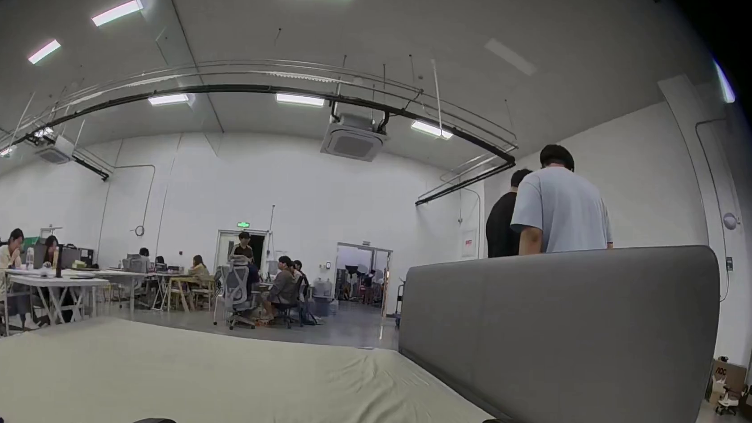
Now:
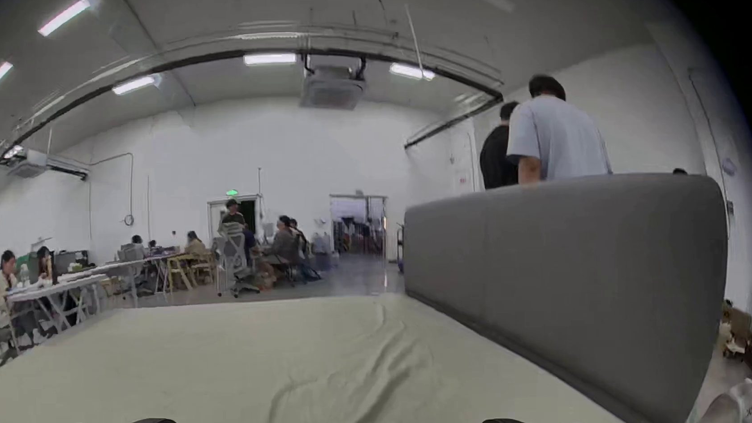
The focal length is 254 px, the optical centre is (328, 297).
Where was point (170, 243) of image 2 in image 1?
[175, 263]
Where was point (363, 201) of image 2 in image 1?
[369, 253]
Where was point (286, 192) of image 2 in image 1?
[295, 233]
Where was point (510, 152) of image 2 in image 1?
[514, 222]
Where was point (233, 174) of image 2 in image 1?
[248, 206]
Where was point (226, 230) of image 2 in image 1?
[233, 262]
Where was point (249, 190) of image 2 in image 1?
[260, 225]
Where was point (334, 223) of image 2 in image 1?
[338, 270]
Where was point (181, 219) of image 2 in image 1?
[189, 241]
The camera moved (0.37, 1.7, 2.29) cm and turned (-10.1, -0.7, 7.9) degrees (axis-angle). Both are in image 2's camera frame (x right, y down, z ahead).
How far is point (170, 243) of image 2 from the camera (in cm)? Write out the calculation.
In image 1: (175, 263)
Lens distortion: too large to triangulate
Estimated depth ~ 640.6 cm
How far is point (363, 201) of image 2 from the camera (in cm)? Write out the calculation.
In image 1: (369, 253)
Lens distortion: small
Without the rotation = (369, 253) rotated by (10.1, 0.7, -7.9) degrees = (364, 199)
Shift in y = 199 - 201 = -2 px, too small to triangulate
Estimated depth ~ 733.1 cm
